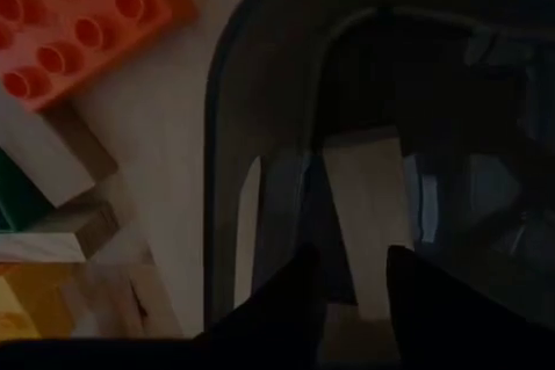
Q1. Does a leftward translation of the gripper move it away from the orange block at 49,35? Answer yes or no.
A1. no

Q2. Hey, if I want the gripper to keep clear of the orange block at 49,35, should it head down or up in the picture?
A2. down

Q3. do the fingertips overshoot the orange block at 49,35 when the gripper goes 0.06 m forward? Answer yes or no.
A3. yes

